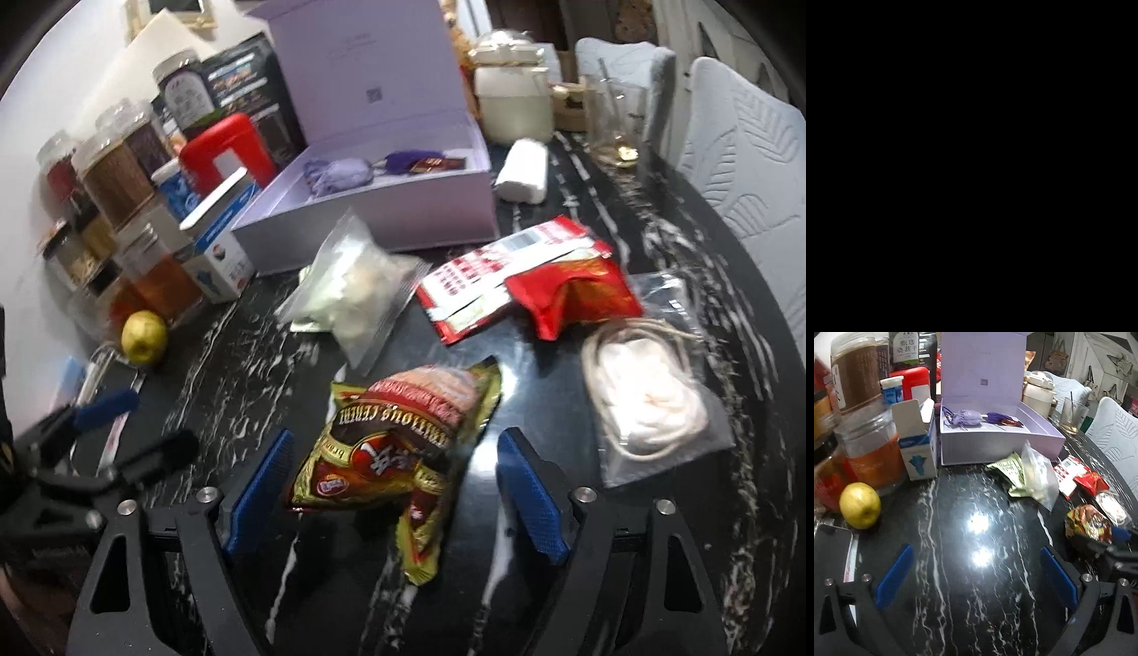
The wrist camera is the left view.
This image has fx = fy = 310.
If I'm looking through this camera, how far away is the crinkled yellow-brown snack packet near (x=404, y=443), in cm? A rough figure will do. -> 9 centimeters
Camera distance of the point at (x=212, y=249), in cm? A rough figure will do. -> 23 centimeters
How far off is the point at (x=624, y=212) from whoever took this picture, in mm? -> 203 millimeters
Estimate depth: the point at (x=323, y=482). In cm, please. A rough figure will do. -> 9 centimeters
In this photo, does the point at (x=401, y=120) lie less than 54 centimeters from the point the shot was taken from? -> yes
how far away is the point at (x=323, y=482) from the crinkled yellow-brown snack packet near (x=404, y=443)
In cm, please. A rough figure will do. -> 3 centimeters
